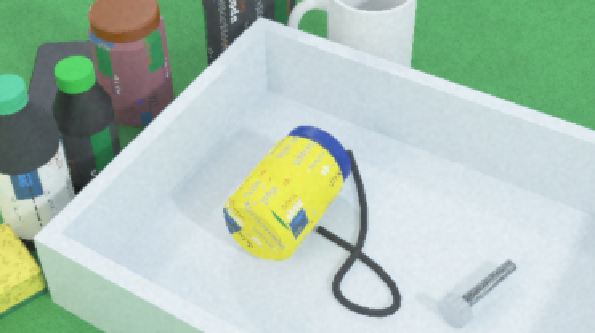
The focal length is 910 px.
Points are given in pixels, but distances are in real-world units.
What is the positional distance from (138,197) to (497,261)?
0.279 m

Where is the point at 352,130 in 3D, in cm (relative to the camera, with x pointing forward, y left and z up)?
(81.4, -4.8, 3.2)

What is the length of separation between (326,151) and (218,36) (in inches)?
7.58

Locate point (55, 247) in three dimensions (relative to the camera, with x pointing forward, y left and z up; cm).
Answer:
(62.9, 16.9, -5.7)

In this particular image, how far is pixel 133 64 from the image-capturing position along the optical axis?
2.509 ft

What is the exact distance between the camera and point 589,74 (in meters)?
0.869

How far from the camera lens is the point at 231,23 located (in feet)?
2.676

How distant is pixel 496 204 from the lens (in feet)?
2.473

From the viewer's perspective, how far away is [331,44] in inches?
30.92

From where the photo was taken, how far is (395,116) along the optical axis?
2.582ft

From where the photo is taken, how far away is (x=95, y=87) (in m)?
0.698

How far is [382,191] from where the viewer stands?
0.764m

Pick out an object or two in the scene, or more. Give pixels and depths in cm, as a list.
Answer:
- jar (132, 55): 75.7 cm
- bottle (84, 120): 69.6 cm
